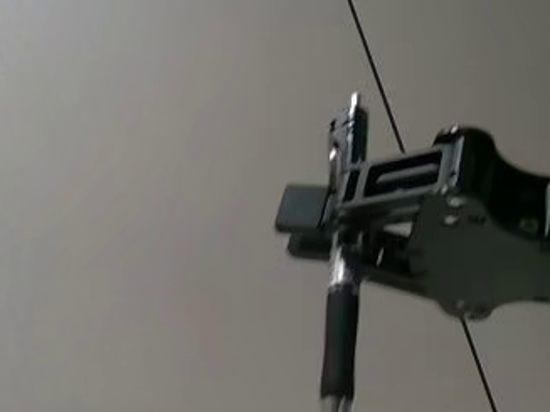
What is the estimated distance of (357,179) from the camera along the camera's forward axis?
229 mm

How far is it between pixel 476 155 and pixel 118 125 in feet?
0.879

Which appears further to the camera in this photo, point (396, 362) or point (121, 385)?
point (396, 362)

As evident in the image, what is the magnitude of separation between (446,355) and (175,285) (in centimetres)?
22.4

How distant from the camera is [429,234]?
0.217 metres

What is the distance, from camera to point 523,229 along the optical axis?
208 mm

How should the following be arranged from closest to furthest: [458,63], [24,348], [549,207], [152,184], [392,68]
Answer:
1. [549,207]
2. [24,348]
3. [152,184]
4. [392,68]
5. [458,63]

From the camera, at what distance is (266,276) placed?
44.3 cm

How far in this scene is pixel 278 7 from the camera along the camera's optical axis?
49.9 centimetres

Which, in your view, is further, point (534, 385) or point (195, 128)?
point (534, 385)

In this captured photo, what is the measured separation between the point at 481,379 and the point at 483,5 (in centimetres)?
33.3

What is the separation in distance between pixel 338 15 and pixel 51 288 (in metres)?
0.306

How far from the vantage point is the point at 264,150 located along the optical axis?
1.525 feet

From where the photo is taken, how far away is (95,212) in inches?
15.54

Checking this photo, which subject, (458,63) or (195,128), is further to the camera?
(458,63)

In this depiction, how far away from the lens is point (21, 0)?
0.401 meters

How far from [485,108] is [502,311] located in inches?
6.97

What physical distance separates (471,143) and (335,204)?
0.174 ft

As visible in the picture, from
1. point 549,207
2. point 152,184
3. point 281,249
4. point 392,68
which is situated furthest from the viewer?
point 392,68

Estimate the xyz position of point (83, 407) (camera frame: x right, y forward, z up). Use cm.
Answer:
(-10.8, 36.6, -11.4)

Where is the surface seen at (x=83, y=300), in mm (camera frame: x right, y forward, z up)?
(-111, 379, -55)

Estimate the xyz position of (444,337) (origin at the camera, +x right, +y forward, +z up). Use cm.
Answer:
(13.0, 50.9, -10.1)

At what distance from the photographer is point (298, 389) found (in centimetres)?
43.6
